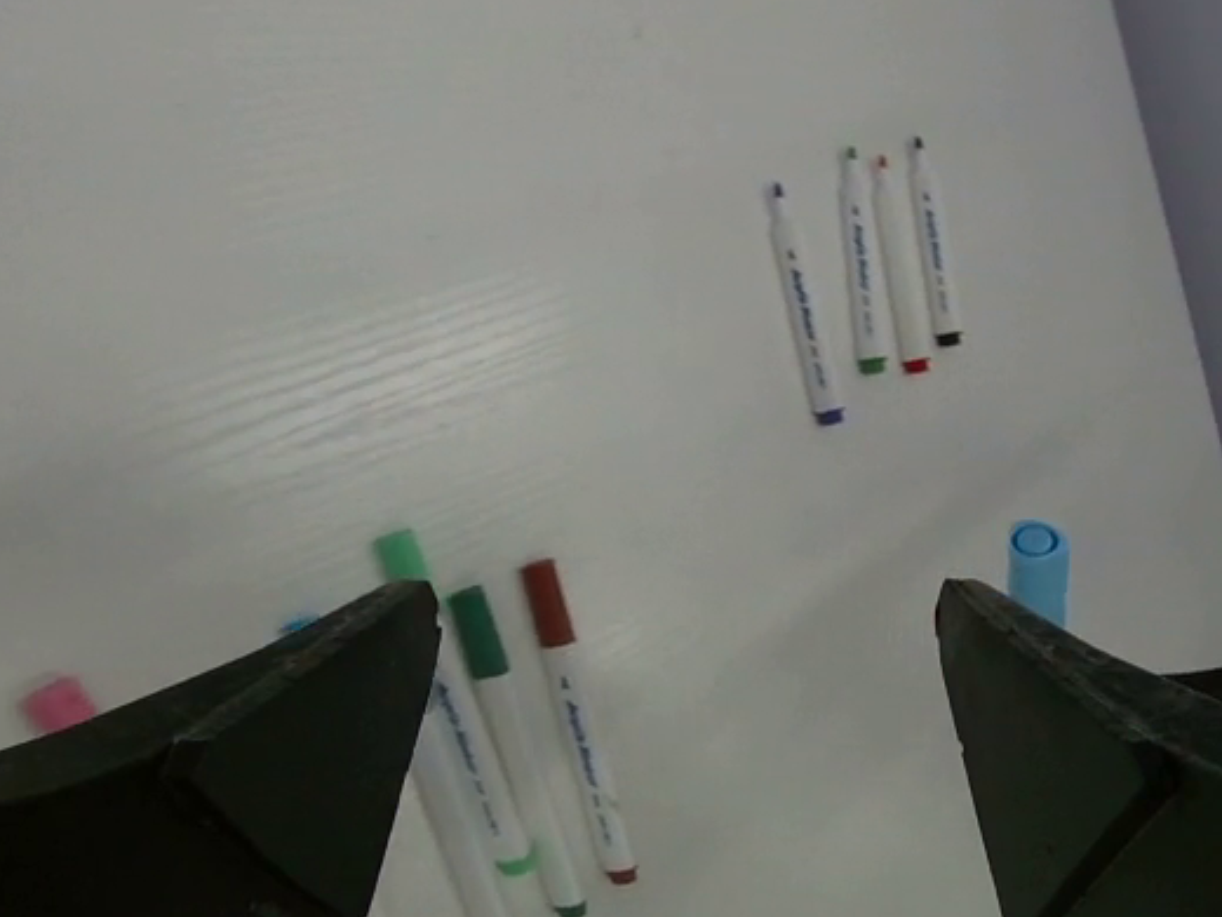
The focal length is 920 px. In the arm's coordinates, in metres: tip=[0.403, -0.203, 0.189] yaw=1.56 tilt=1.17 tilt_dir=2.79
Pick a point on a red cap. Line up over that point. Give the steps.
Red cap: at (539, 574)
Where the gripper would land: (352, 615)
Error right in the picture ≈ 0.063 m
Error up in the picture ≈ 0.015 m
Picture right, in the arm's axes = (cos(yaw), sin(yaw)) = (cos(1.56), sin(1.56)) = (0.011, 1.000)
Picture up, in the arm's axes = (-sin(yaw), cos(yaw)) = (-1.000, 0.011)
Move = error right * picture right + error up * picture up = 0.063 * (0.011, 1.000) + 0.015 * (-1.000, 0.011) = (-0.014, 0.063) m
Goal = tip + move = (0.403, -0.203) + (-0.014, 0.063) = (0.389, -0.140) m
Length of the move = sqrt((-0.014)^2 + 0.063^2) = 0.065 m
Lined up already (within 0.02 m)? 0.065 >= 0.02, so no
